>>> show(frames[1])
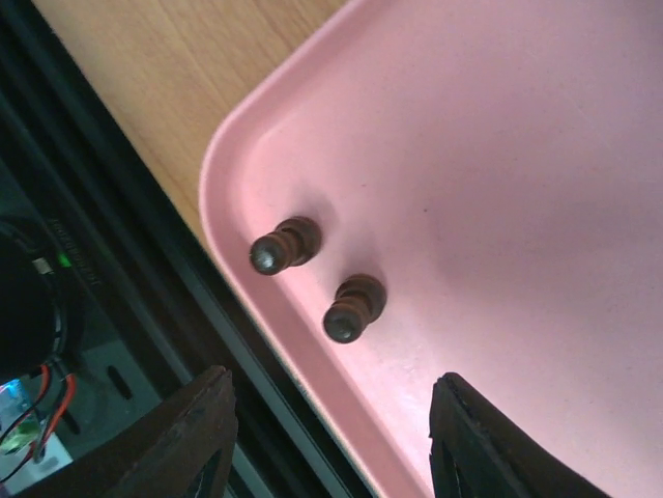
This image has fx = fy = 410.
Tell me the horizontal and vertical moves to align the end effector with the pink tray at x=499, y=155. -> 44mm to the right and 47mm up.
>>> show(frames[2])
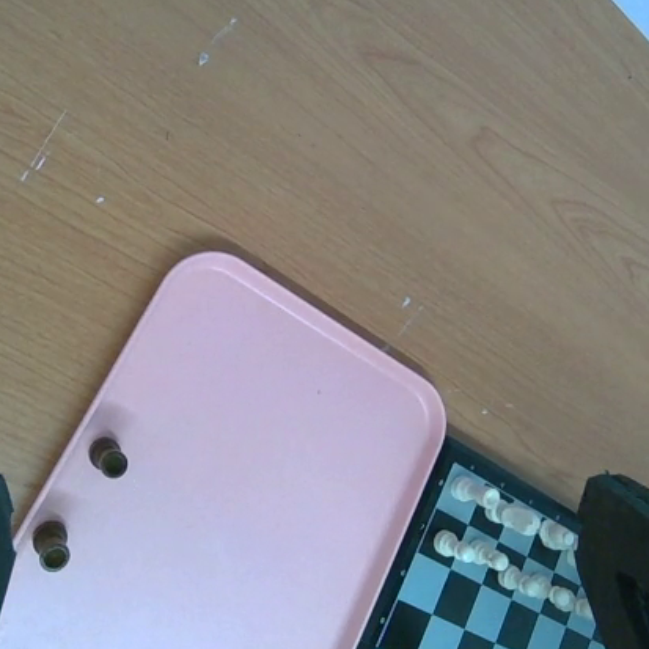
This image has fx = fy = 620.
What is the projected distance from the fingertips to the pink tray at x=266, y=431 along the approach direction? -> 232mm.
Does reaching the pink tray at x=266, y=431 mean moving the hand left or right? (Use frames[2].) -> Left.
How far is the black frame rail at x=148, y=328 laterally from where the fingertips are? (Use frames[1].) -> Estimate: 77mm to the left.
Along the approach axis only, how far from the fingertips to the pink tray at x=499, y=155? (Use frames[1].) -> 40mm in the pointing direction.
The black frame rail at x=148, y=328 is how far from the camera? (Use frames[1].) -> Estimated at 165mm.
